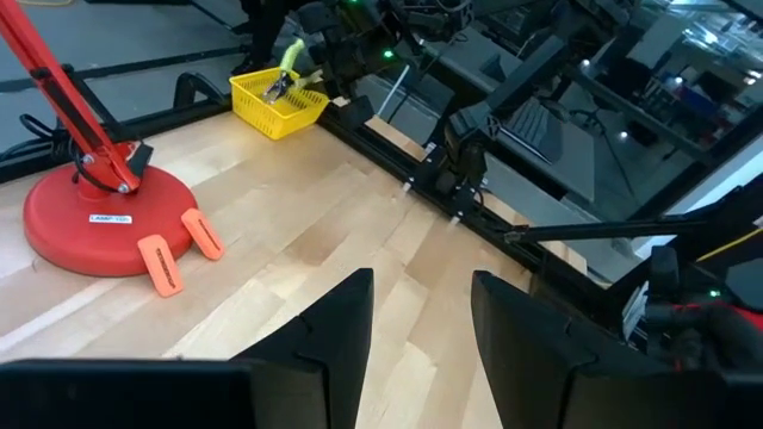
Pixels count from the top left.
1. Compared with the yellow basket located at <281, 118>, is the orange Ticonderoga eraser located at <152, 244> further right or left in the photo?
Left
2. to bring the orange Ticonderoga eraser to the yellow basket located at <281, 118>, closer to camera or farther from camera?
Farther
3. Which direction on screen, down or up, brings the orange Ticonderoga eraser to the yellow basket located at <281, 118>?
Up
